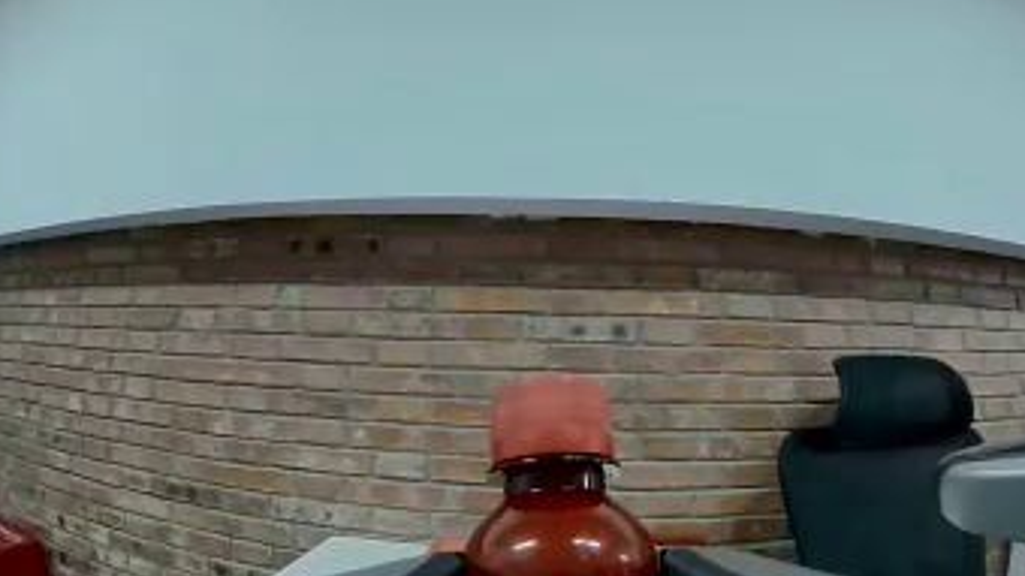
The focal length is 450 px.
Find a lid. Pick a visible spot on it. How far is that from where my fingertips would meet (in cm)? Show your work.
Where the fingertips would meet: pixel (585, 544), depth ≈ 11.0 cm
Lid: pixel (541, 414), depth ≈ 9.7 cm
Ahead = object depth - fingertip depth = 9.7 - 11.0 = -1.3 cm
Right of the fingertips ≈ -1.1 cm
Down from the fingertips ≈ -3.6 cm
Distance = √(ahead² + right² + down²) = √((-1.3)² + (-1.1)² + (-3.6)²) = 4.0 cm
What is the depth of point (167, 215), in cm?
81.2
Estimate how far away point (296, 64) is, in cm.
81.0
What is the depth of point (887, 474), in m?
0.701
